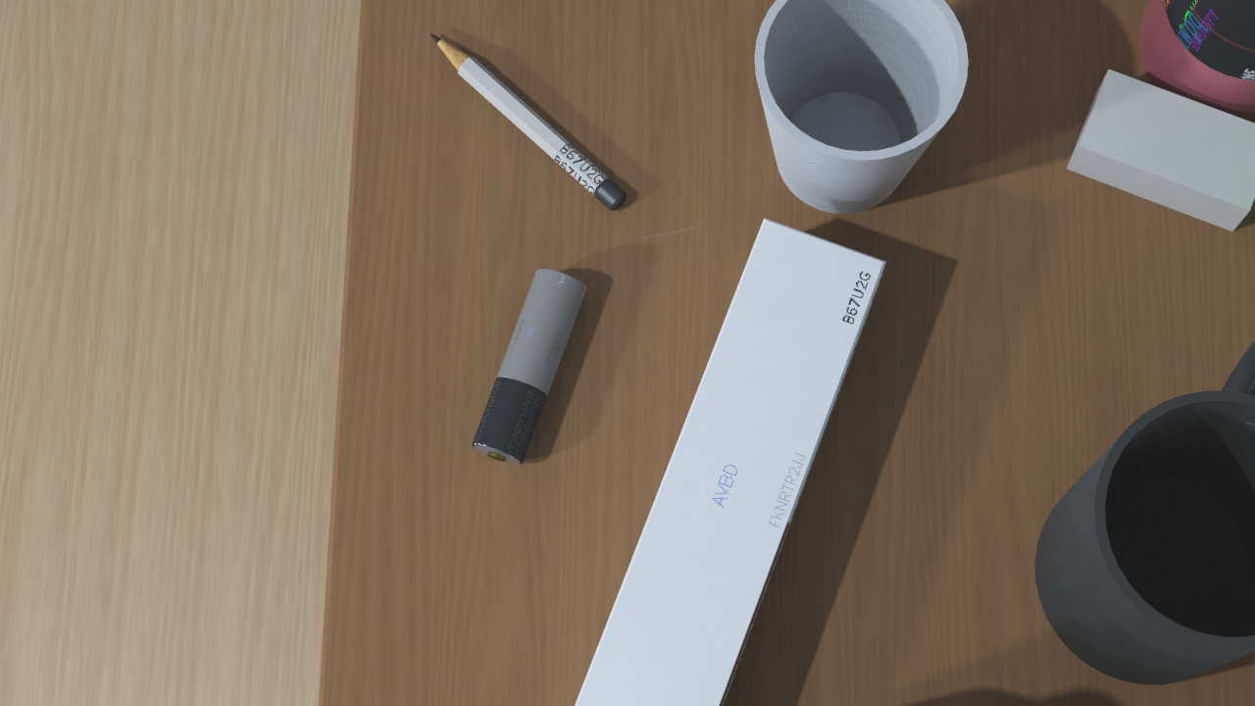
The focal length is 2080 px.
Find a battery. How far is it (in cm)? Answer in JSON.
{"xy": [529, 366], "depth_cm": 69.7}
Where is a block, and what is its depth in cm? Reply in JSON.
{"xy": [1169, 150], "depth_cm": 70.6}
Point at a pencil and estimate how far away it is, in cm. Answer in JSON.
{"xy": [534, 126], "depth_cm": 73.0}
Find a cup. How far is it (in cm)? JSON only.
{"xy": [856, 93], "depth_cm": 73.4}
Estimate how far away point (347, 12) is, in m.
1.66
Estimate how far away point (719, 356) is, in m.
0.68
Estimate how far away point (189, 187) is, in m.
1.62
